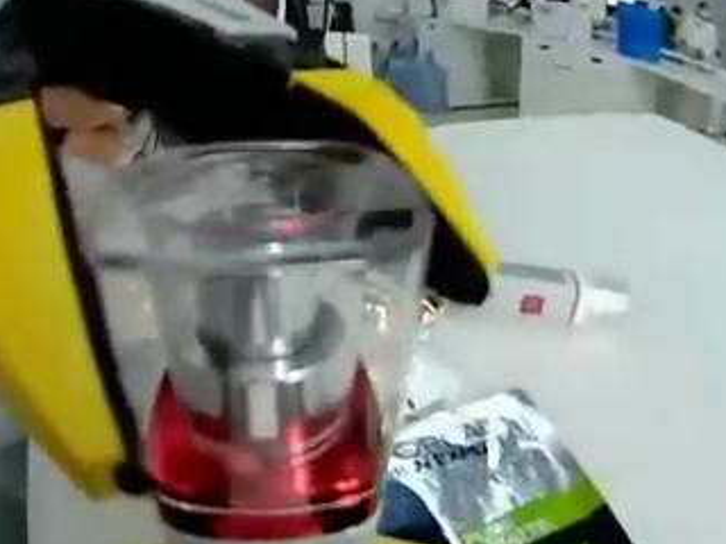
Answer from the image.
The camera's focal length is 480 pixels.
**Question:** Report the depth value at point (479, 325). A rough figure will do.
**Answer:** 291 millimeters.

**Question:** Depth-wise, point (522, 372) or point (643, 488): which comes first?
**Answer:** Point (643, 488) is the nearer one.

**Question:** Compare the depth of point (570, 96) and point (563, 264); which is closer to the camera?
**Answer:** Should be point (563, 264).

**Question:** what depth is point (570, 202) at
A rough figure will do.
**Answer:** Depth: 453 millimeters.

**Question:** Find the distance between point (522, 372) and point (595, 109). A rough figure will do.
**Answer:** That's roughly 2600 millimeters.

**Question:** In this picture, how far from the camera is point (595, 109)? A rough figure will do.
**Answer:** I'd say 2334 millimeters.

